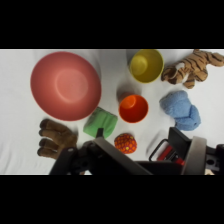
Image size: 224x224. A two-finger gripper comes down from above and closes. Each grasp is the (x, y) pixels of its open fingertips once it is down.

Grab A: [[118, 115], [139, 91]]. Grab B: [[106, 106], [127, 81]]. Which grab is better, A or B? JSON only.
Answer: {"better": "A", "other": "slips"}

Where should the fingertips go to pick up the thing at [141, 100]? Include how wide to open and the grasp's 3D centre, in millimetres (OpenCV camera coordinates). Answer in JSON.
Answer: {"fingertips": [[118, 115], [144, 96]], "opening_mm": 90, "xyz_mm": [53, -20, 345]}

